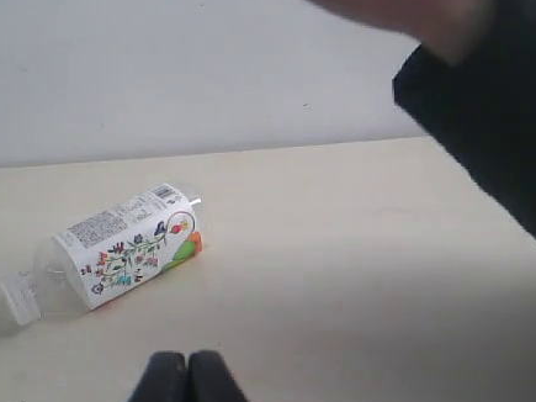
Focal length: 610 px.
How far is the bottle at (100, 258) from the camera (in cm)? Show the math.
Real size ≈ 7.2 cm
Opposite edges: (81, 220), (119, 296)
Size in pixels = √((119 - 81)² + (296 - 220)²) = 85 px
Distance = focal length · real size / size in pixels = 610 · 7.2 / 85 = 51.7 cm
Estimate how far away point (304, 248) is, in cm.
52.3
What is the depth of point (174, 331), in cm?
47.1
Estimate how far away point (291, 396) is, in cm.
39.4
